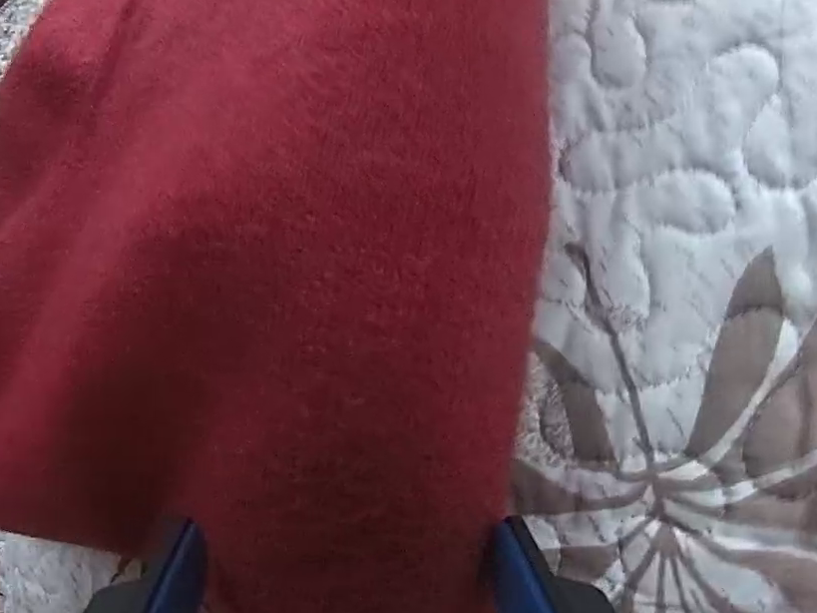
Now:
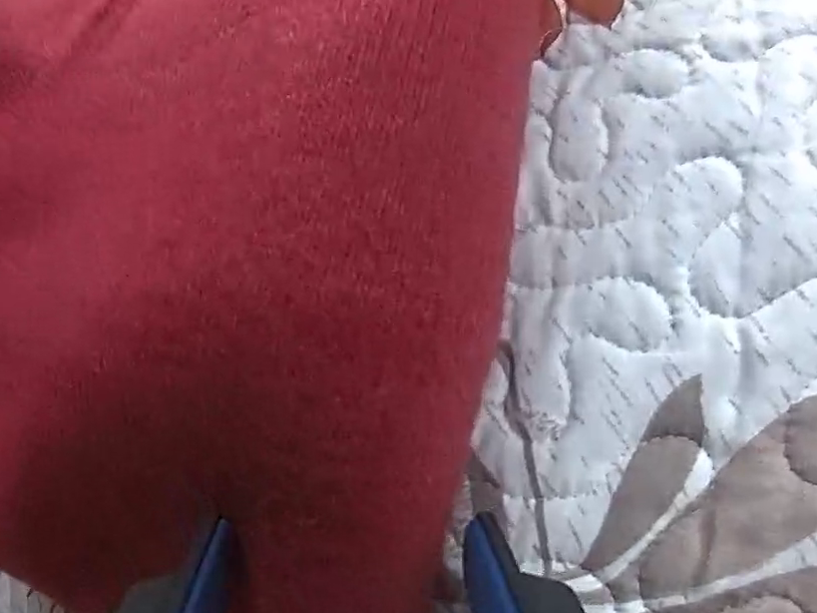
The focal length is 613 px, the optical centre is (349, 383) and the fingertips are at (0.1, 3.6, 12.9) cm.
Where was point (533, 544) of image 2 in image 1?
[632, 437]
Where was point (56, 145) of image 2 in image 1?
[103, 131]
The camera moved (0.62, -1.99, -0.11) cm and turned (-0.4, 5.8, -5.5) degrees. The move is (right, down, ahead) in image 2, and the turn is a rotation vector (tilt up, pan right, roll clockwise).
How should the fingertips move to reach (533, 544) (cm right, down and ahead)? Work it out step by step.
Match in image 1: (632, 437)
Lens distortion: significant, but it mostly cancels in the depth
Without the rotation = (632, 437) rotated by (0.4, -5.8, 5.5) degrees = (554, 454)
Parallax in y = 454 - 544 = -90 px
Pixels from centre = 454 - 383 = 71 px
Depth = (focal length · move down - pixels from centre · move ahead) / parallax = (613 · (-1.99) - 71 · (-0.11)) / (-90) = (-1219.87 - (-7.81)) / (-90) = -1212.06 / (-90) = 13.5 cm
Right of the camera ≈ 4.2 cm
Down from the camera ≈ 3.7 cm
Offset = (right, down, depth) - fingertips = (4.2, 3.7, 13.5) - (0.1, 3.6, 12.9) = (4.1, 0.1, 0.6) cm
Between the fingers? maybe
